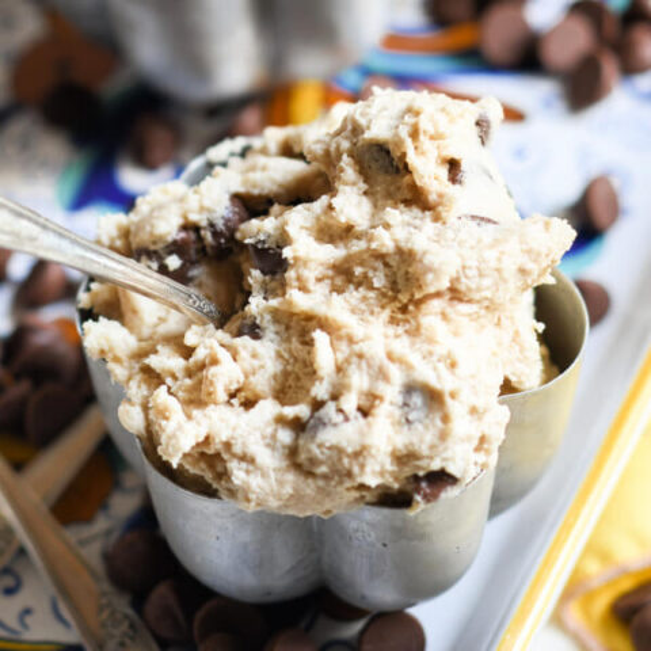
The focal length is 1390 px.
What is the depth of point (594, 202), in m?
0.309
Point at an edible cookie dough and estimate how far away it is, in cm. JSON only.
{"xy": [335, 309], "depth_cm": 21.5}
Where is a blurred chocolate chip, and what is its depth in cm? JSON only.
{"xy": [139, 562], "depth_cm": 25.2}
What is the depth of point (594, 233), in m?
0.312
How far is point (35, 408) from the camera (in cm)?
27.6
